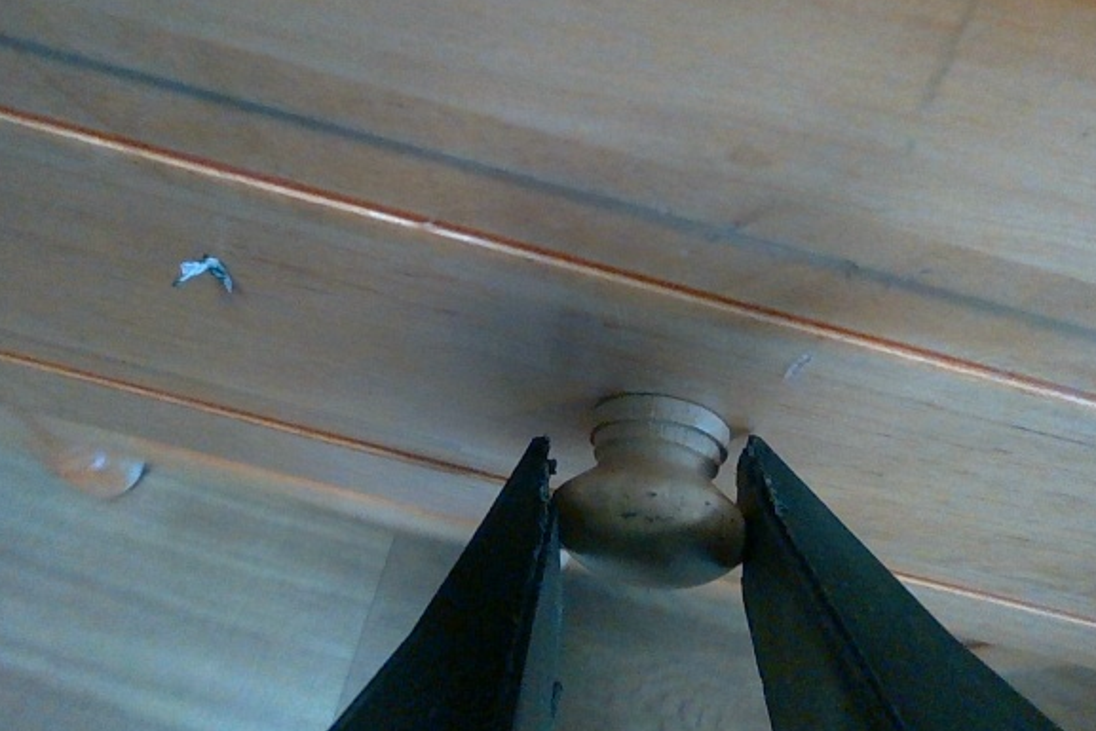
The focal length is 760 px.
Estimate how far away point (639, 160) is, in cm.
6.2
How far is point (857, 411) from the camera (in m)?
0.088
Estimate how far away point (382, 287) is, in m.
0.081
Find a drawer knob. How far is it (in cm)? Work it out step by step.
Position in the image: (652, 494)
Edge pixels: (649, 393), (649, 587)
Size in the image = 587 − 393 = 194 px
Real size ≈ 2.3 cm
Distance from the camera = focal length × real size ÷ size in the image = 760 × 2.3 ÷ 194 = 9.0 cm
